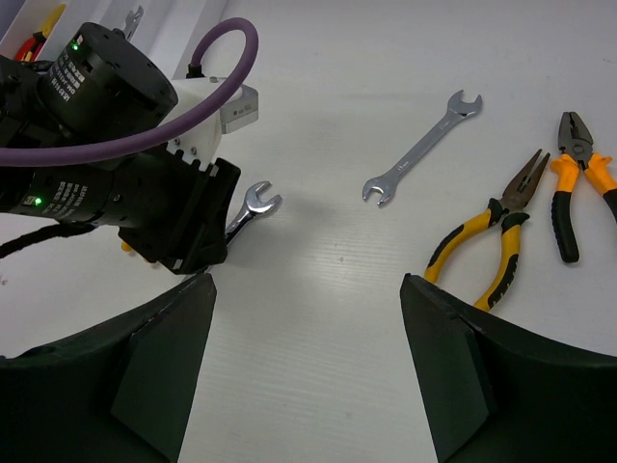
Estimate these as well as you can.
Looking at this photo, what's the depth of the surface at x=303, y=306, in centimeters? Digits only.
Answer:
34.3
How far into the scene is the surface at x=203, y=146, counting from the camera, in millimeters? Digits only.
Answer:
286
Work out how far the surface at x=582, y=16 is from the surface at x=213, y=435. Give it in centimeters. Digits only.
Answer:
53.5
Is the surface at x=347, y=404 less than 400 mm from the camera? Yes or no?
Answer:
Yes.
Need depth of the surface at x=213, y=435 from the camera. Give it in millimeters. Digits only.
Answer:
320
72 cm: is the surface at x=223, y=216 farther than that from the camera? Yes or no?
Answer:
No.
